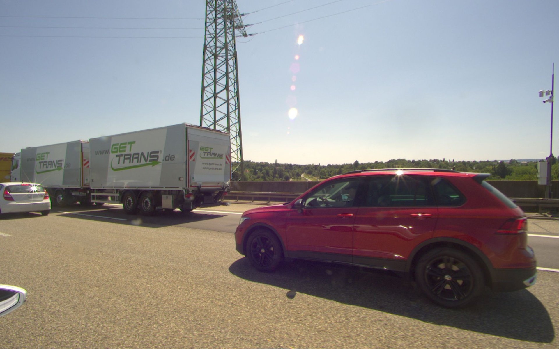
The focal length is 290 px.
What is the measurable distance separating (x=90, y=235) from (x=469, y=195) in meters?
8.98

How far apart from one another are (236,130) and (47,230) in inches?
1832

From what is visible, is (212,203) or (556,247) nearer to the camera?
(556,247)

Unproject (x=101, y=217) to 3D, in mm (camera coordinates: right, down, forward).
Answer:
(-7406, 1526, 11872)

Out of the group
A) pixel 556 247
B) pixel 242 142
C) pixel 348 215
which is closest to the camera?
pixel 348 215

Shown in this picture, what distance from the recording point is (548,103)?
1164 cm

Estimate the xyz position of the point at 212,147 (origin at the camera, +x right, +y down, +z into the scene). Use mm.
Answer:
(-2877, -1340, 12161)

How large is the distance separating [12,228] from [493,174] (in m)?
12.9

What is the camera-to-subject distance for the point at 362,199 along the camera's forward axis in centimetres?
433

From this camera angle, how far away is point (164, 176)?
460 inches

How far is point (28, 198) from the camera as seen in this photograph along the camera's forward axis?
12303mm

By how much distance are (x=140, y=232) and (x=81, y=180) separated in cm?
965

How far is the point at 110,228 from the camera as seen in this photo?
9159mm

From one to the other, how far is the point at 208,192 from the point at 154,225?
3191 millimetres

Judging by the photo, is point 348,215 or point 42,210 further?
point 42,210

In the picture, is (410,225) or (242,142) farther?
(242,142)

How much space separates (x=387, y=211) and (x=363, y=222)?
340 mm

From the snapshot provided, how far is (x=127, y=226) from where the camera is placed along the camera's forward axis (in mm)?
9745

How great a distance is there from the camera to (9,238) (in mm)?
7596

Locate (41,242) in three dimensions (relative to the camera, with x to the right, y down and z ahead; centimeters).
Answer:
(-595, 150, 714)

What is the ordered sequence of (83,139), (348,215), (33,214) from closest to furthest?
(348,215)
(33,214)
(83,139)

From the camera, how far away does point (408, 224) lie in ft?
11.8

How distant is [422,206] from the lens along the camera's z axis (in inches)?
143
